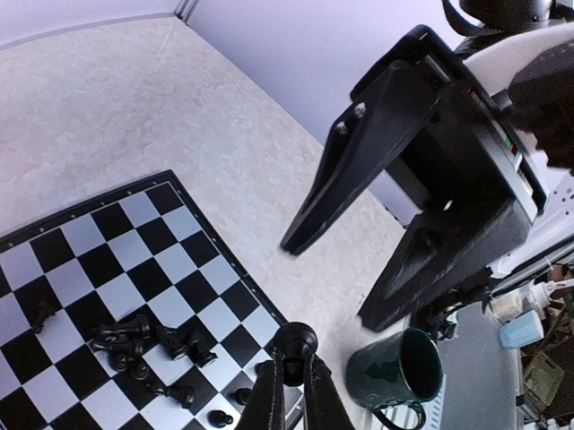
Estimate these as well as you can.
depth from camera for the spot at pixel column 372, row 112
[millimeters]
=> About 100 millimeters
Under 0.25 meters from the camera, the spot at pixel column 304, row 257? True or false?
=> False
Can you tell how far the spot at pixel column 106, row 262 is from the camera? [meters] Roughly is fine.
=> About 0.23 meters
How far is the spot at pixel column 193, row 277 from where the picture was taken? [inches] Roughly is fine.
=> About 11 inches
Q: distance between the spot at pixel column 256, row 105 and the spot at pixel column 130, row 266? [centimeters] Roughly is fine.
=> About 39 centimeters
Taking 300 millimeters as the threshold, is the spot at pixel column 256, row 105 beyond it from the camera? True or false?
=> True
